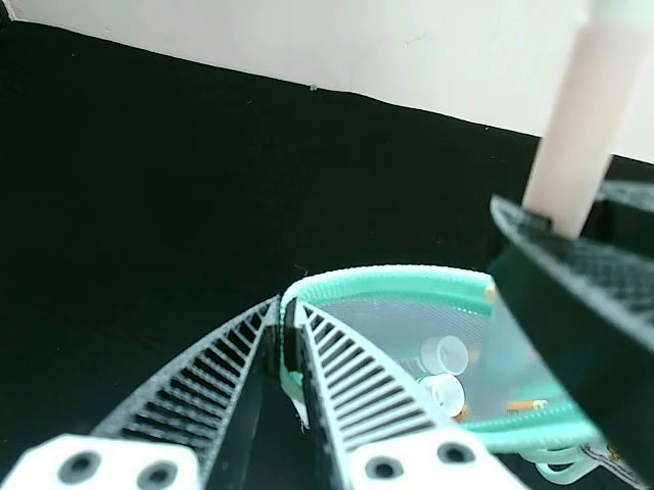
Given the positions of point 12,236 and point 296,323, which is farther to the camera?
point 12,236

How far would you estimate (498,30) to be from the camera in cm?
43.0

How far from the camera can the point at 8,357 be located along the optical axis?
332 mm

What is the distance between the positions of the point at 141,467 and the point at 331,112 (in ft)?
1.348

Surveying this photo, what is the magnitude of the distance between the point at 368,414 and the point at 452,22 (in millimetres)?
429

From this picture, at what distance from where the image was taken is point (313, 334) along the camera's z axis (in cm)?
11.9

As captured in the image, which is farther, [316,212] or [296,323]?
[316,212]

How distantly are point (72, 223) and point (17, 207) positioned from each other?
47 mm

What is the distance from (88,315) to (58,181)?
0.415 ft

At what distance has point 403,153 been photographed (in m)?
0.436

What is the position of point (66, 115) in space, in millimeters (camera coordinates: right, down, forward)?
(-238, -120, 424)

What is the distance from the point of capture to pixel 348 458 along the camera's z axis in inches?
3.11

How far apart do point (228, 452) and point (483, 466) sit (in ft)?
0.158

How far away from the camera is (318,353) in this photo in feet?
0.360

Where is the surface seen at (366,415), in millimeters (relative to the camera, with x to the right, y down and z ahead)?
(8, 33, 90)

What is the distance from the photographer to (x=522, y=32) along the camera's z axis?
1.412ft

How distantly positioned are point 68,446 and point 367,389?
0.055m

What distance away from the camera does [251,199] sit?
40.5cm

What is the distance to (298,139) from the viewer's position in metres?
0.433

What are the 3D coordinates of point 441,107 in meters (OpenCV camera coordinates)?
(0.111, -0.135, 0.448)
